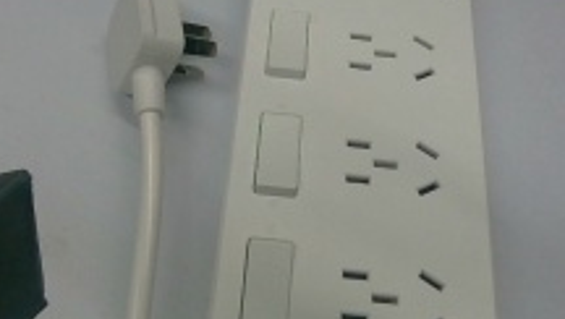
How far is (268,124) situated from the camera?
19.0cm

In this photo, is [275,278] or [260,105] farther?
[260,105]

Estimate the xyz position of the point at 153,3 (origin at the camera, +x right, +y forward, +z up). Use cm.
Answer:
(-4.5, 19.5, 5.4)

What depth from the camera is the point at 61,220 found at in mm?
196

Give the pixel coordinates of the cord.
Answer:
(142, 273)

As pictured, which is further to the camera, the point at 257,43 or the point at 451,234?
the point at 257,43

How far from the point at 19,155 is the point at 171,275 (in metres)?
0.073

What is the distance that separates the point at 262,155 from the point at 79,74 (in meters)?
0.088

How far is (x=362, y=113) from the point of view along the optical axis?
0.639 ft

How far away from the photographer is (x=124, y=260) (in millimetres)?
192

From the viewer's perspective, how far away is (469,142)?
193mm

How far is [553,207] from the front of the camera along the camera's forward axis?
21.2 centimetres

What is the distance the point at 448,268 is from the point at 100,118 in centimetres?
13.5

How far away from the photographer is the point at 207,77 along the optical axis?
8.87 inches

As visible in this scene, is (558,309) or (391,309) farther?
(558,309)

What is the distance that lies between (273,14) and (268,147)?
2.17 inches

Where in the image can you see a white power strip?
(362, 234)

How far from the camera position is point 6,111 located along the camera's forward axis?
0.696ft

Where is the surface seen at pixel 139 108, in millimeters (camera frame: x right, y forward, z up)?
(-48, 191, 17)
